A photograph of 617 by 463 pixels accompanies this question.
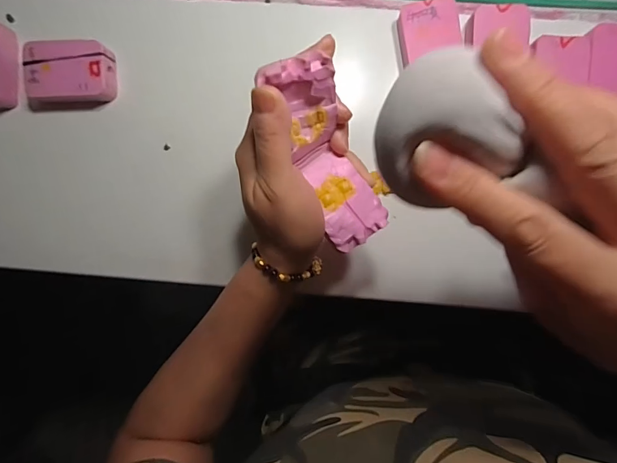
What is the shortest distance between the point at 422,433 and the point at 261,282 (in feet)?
0.460

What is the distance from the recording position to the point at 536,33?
0.999 feet

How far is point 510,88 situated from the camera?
12.1cm

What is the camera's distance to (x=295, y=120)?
0.234 m

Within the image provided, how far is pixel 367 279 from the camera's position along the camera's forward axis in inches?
13.12

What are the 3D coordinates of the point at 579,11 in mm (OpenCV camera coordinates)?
(233, -188, 318)

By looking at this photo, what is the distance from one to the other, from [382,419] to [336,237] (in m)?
0.123

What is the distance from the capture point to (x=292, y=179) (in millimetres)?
223

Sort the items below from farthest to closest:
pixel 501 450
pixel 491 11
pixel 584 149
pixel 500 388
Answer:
1. pixel 491 11
2. pixel 500 388
3. pixel 501 450
4. pixel 584 149

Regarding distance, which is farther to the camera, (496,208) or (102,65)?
(102,65)

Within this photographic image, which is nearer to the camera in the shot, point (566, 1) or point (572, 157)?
point (572, 157)

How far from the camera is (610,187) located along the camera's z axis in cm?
11.8

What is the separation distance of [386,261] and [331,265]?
0.049 meters

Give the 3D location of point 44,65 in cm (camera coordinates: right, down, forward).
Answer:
(-22.2, -13.9, 31.6)

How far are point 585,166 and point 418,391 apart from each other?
0.199 meters

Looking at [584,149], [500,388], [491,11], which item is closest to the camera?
[584,149]

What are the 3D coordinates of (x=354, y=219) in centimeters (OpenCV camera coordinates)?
(3.2, -0.8, 25.6)

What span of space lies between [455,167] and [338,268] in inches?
8.35

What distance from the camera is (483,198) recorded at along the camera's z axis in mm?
129

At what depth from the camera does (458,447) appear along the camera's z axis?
0.221 m

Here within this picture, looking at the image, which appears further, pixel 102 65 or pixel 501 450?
pixel 102 65

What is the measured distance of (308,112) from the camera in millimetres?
235

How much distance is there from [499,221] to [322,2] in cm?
28.4
